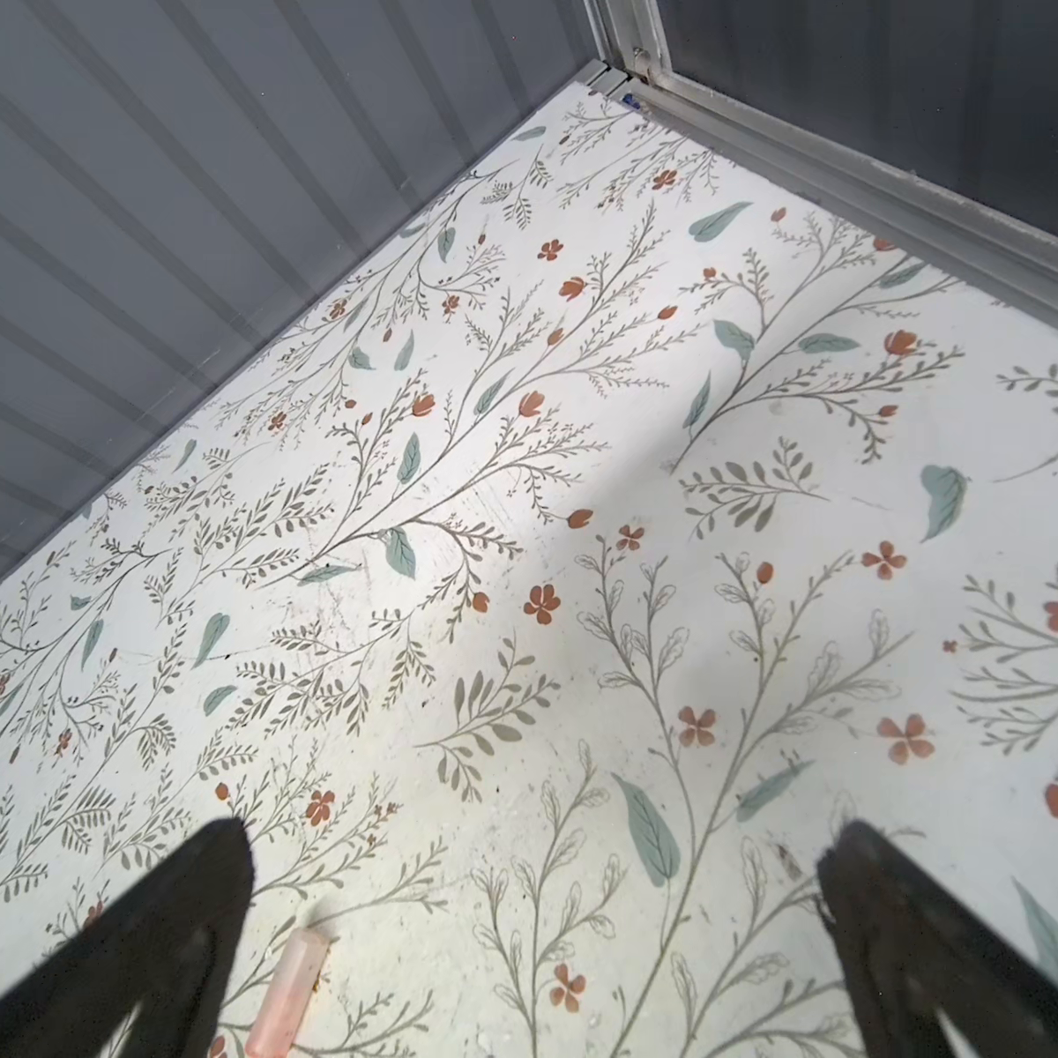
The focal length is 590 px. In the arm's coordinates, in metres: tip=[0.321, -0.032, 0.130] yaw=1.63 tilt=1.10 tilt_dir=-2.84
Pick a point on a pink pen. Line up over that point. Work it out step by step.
Pink pen: pixel (296, 982)
Spot straight below the gripper: (694, 890)
Offset right in the image ≈ -0.150 m
Offset up in the image ≈ -0.023 m
Image right, in the arm's axes = (cos(yaw), sin(yaw)) = (cos(1.63), sin(1.63)) = (-0.059, 0.998)
Image up, in the arm's axes = (-sin(yaw), cos(yaw)) = (-0.998, -0.059)
Move = offset right * image right + offset up * image up = -0.150 * (-0.059, 0.998) + (-0.023) * (-0.998, -0.059) = (0.032, -0.148) m
New position = tip + move = (0.321, -0.032) + (0.032, -0.148) = (0.353, -0.180) m
Length of the move = sqrt(0.032^2 + (-0.148)^2) = 0.151 m
Already lined up (within 0.02 m)? 0.151 >= 0.02, so no
